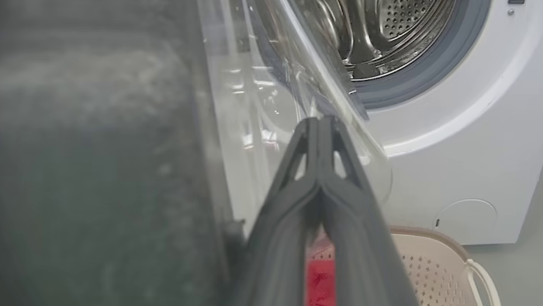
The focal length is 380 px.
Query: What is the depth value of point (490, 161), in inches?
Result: 22.3 in
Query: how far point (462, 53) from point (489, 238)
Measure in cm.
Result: 37.4 cm
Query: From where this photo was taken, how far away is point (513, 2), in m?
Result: 0.439 m
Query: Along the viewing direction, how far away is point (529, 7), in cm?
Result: 43.8 cm
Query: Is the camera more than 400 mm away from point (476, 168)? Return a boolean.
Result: true
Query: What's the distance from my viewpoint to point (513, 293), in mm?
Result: 628 mm
